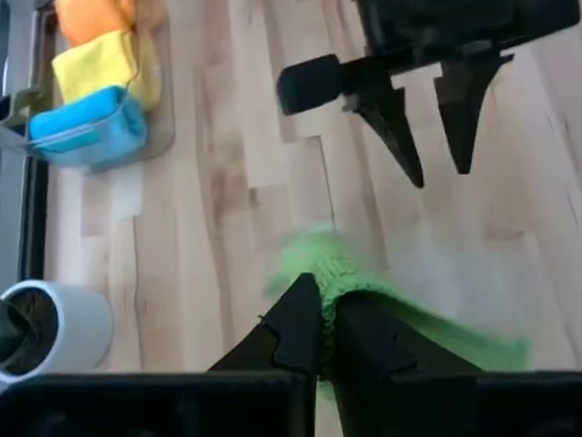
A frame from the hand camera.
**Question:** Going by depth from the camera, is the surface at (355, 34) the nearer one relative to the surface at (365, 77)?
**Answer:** no

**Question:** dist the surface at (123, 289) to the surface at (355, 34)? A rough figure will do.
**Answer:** roughly 39cm

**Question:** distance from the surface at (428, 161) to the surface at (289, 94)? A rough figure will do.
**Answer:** roughly 21cm

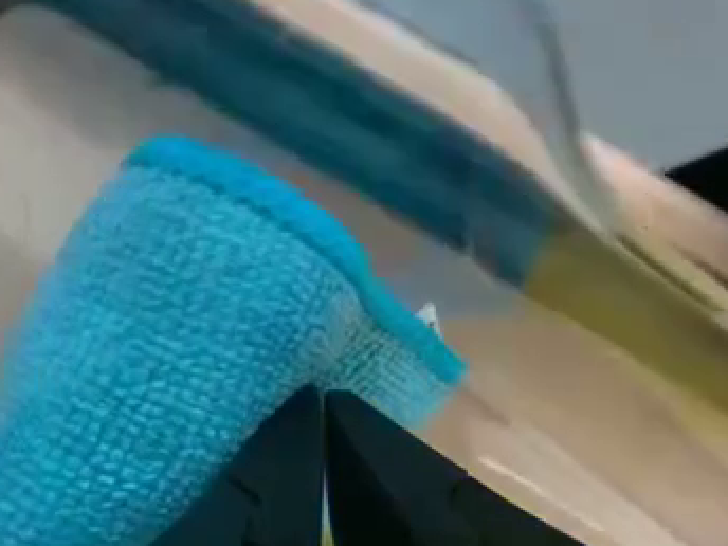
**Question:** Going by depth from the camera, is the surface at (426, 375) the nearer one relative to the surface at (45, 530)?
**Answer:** no

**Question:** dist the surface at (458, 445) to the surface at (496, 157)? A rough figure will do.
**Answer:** roughly 7cm

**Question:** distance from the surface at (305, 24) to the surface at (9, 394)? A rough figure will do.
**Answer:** roughly 10cm

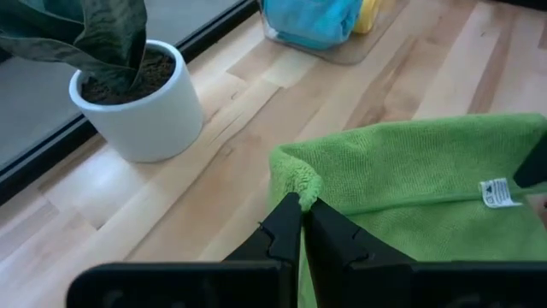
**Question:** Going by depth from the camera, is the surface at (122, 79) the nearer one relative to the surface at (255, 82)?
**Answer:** yes

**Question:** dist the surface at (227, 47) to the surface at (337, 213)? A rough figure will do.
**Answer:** roughly 34cm

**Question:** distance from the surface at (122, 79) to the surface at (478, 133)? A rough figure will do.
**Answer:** roughly 28cm

